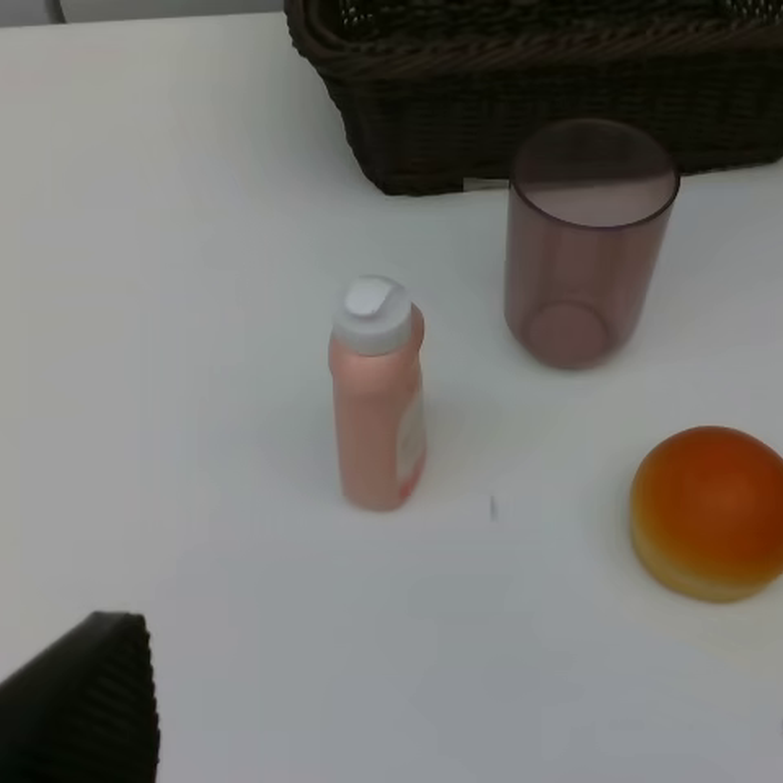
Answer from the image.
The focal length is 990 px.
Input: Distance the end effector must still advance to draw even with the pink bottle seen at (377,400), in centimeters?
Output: 22.1 cm ahead.
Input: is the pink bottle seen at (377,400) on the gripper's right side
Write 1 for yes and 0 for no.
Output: 0
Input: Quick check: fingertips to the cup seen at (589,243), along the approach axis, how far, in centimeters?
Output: 27.5 cm along the approach axis.
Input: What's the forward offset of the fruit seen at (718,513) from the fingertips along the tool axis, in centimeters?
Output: About 22.0 cm, forward only.
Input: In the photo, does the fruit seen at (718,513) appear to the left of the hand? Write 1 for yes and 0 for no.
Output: 0
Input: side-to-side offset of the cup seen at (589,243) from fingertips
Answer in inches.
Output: About 2.1 in right.
